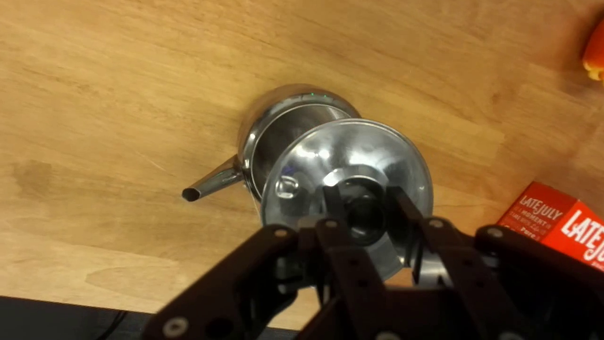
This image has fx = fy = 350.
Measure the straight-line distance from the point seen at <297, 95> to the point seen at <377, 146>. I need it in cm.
10.9 centimeters.
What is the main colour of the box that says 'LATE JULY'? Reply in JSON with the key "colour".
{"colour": "red"}
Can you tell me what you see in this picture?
I see my black gripper over a shiny, round metal object next to a small metal vessel with a dark-tipped spout or handle, with a box and part of another item near the right edge.
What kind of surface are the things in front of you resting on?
They are resting on a light brown wooden surface.
